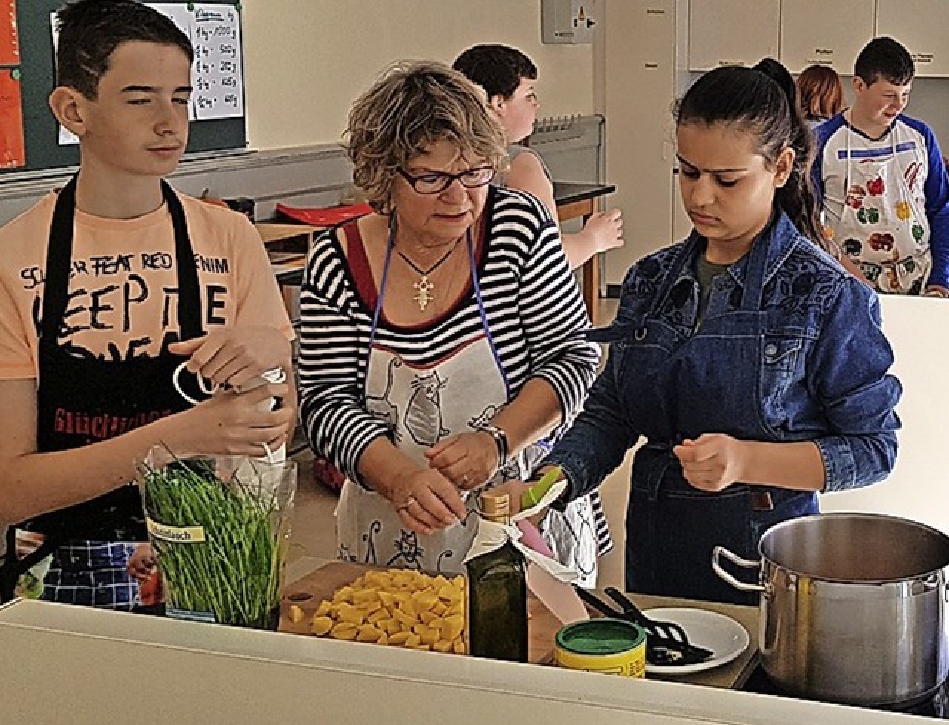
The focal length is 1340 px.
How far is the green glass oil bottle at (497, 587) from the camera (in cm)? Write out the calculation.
Endpoints: (494, 491), (498, 660)
Physical span ≈ 18.1 cm
Span in pixels = √((498 − 494)² + (660 − 491)²) = 169 px
Distance = focal length × physical span / span in pixels = 1340 × 18.1 / 169 = 143.5 cm
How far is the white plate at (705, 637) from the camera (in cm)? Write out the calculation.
Endpoints: (643, 612), (750, 641)
Physical span ≈ 12.9 cm
Span in pixels = √((750 − 643)² + (641 − 612)²) = 111 px
Distance = focal length × physical span / span in pixels = 1340 × 12.9 / 111 = 155.7 cm
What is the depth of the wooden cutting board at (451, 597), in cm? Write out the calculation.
Endpoints: (283, 590), (561, 626)
Physical span ≈ 36.0 cm
Span in pixels = √((561 − 283)² + (626 − 590)²) = 280 px
Distance = focal length × physical span / span in pixels = 1340 × 36.0 / 280 = 172.3 cm
